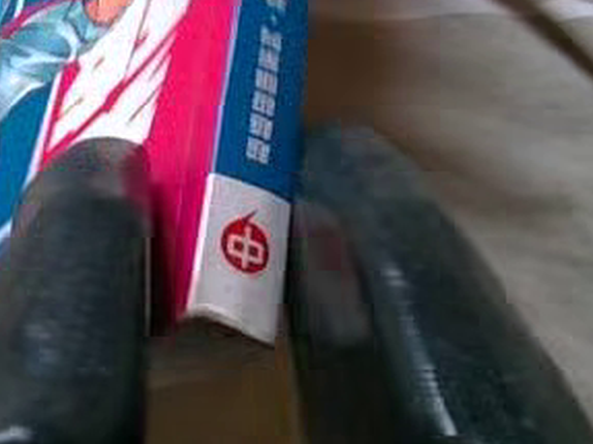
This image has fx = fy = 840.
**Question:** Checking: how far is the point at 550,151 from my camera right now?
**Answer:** It's roughly 18.7 cm from the lens.

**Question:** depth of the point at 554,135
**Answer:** About 18.8 cm.

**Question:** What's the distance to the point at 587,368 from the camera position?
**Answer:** Roughly 17.9 cm from the viewpoint.

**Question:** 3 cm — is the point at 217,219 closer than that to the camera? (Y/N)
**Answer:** N

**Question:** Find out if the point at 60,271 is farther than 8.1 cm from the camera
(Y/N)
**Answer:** N

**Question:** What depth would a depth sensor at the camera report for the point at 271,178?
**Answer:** Maybe 8.7 cm.

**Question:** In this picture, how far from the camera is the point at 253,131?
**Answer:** 8.8 cm or so.

